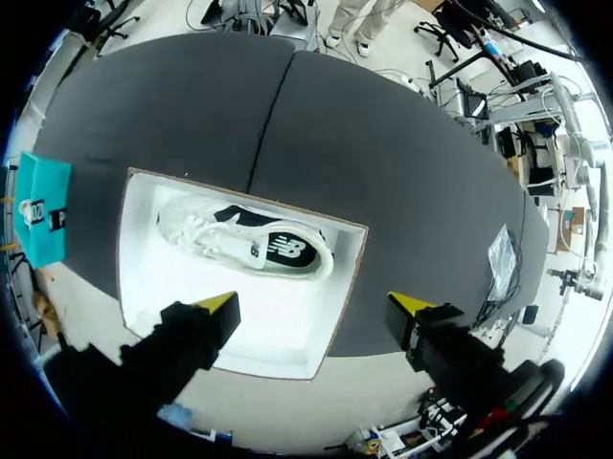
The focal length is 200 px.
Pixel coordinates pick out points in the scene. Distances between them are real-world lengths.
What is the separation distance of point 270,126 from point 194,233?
9.13 inches

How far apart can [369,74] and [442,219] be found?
0.403m

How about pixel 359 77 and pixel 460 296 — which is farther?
pixel 460 296

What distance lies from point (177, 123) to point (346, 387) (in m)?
0.944

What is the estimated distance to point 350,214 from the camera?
1.253ft

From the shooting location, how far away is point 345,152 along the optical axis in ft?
1.215

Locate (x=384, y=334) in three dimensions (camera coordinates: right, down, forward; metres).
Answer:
(0.186, 0.274, 0.430)

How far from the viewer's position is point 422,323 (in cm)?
6.4

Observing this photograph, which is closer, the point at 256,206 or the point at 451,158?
the point at 256,206

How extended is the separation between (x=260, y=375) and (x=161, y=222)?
1.006ft

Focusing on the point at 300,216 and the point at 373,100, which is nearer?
the point at 300,216

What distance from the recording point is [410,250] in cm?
41.9

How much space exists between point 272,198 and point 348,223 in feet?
0.484

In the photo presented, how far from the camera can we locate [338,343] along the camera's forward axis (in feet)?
1.333

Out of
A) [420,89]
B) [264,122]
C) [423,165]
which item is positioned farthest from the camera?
[420,89]

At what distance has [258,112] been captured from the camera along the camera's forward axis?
33.1cm

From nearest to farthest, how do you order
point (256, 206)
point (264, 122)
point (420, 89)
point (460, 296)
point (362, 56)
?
1. point (256, 206)
2. point (264, 122)
3. point (460, 296)
4. point (362, 56)
5. point (420, 89)

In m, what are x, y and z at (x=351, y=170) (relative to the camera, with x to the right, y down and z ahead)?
(0.079, -0.106, 0.375)

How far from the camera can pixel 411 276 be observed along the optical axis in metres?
0.427

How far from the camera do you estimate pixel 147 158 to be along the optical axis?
0.291m

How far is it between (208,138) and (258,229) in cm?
21.4

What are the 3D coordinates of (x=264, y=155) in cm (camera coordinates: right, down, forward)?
(-8.2, -12.6, 34.1)

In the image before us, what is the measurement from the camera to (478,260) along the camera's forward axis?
1.604 ft
